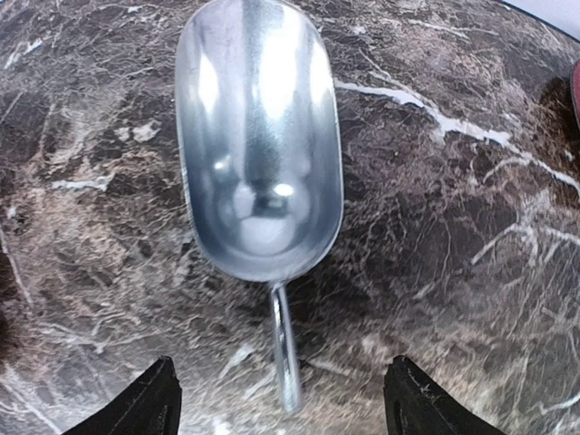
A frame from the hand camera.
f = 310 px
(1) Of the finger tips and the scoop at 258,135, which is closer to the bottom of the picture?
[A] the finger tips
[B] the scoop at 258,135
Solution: A
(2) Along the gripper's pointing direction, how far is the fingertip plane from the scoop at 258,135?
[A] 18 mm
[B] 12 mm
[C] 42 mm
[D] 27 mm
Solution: C
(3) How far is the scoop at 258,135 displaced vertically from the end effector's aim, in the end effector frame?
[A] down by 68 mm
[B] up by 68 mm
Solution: B
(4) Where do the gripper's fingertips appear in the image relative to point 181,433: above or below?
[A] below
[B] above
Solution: B
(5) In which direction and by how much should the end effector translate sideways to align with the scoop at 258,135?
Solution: left by 8 mm
